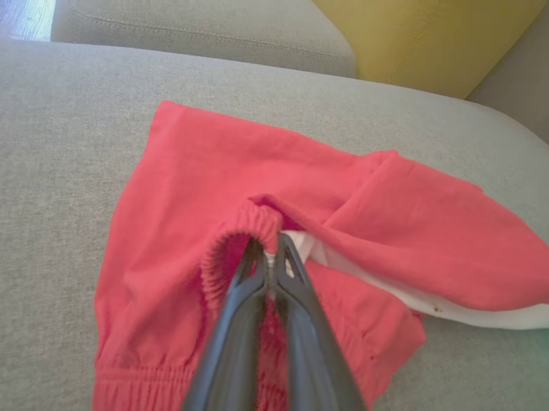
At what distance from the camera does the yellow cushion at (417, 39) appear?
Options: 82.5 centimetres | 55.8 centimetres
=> 55.8 centimetres
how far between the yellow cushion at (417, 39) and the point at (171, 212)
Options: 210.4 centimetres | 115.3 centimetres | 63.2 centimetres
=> 63.2 centimetres
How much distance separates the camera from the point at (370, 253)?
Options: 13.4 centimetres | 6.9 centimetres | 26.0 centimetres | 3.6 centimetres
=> 13.4 centimetres
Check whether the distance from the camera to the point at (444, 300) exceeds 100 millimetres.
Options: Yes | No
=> Yes
